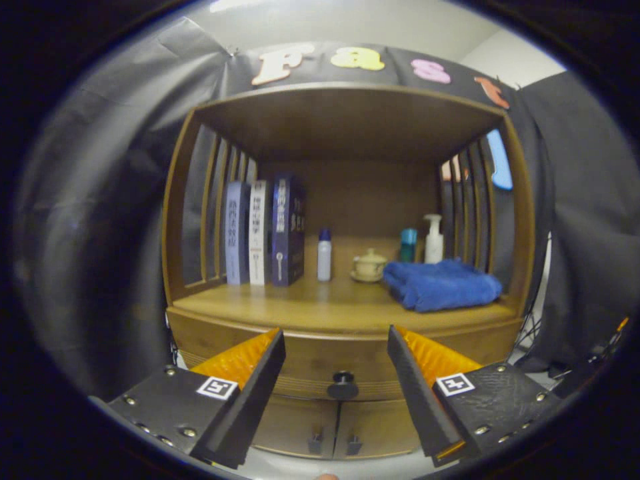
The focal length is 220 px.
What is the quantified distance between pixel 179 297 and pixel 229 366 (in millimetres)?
284

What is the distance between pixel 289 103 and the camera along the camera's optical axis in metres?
0.314

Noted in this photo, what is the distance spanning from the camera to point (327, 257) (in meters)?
0.522

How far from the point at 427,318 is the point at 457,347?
0.222 feet

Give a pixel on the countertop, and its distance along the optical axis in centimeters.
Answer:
[333,307], 32.5 centimeters

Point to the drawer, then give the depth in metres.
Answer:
[333,366], 0.229 metres

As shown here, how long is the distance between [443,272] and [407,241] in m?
0.162

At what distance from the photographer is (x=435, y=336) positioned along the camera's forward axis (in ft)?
0.720

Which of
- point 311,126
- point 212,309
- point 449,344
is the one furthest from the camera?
point 311,126

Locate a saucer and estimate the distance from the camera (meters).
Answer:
(367, 280), 0.488 meters

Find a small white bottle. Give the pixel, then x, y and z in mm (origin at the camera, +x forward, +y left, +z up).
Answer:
[325,255], at (520, -12, -43)

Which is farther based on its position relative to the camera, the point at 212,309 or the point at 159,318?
the point at 159,318

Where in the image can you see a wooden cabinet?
(343, 219)

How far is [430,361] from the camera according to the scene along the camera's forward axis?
8.8 centimetres

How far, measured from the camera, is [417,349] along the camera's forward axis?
0.348ft

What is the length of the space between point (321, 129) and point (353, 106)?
115mm

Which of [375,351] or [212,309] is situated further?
[212,309]

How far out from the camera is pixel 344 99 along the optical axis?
0.299 m

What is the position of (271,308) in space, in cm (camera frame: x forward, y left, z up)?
(31.3, 7.5, -11.8)

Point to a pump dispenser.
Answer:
(433, 238)

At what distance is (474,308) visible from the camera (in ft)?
0.888

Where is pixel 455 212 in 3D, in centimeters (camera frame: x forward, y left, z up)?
(47.0, -33.6, 8.4)

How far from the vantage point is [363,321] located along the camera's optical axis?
26.5cm
